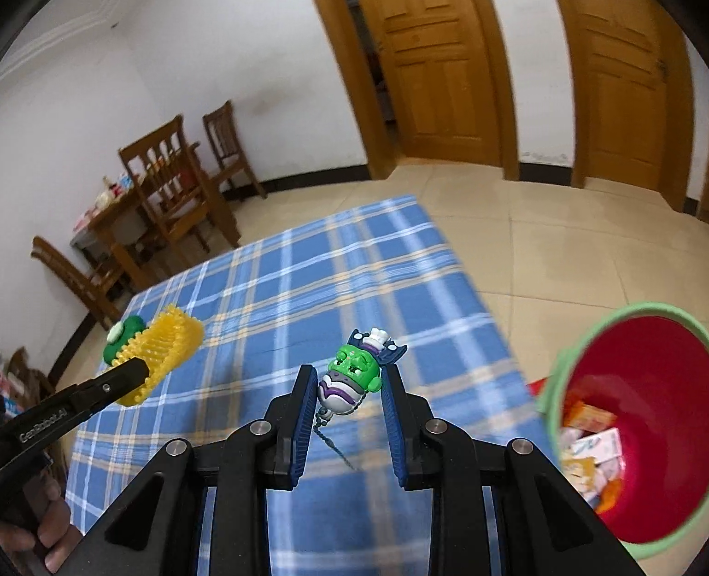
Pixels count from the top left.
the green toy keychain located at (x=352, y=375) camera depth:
11cm
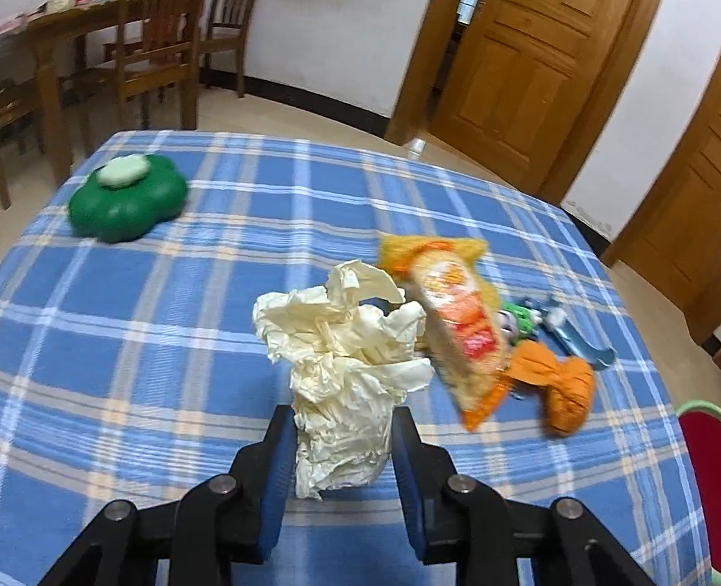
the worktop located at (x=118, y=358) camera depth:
15cm
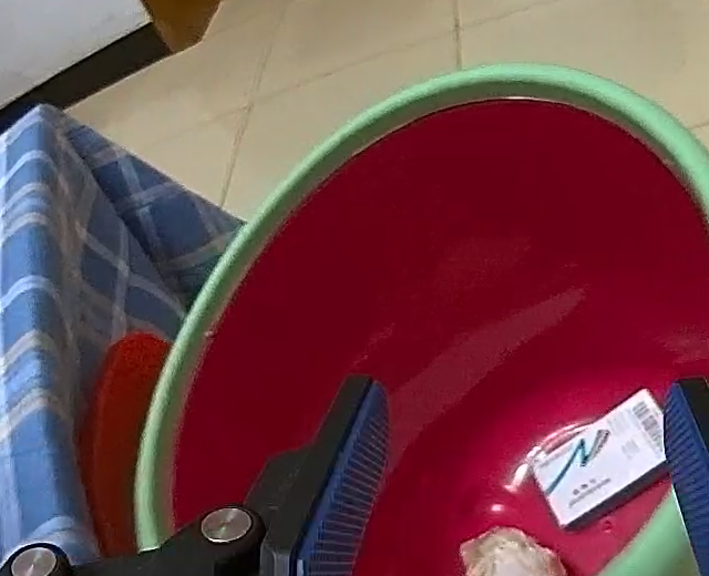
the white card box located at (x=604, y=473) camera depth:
38cm
